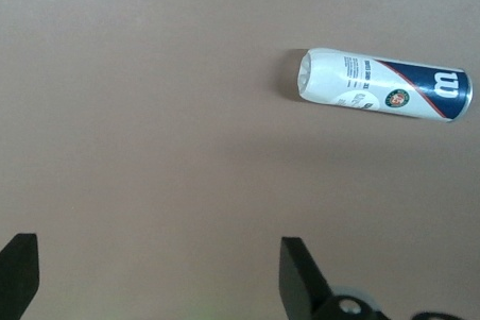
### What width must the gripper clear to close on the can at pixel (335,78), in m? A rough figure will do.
roughly 0.07 metres

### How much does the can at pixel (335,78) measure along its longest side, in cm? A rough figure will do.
I make the can at pixel (335,78) about 22 centimetres.

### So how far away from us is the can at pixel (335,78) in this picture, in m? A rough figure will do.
About 0.53 metres.

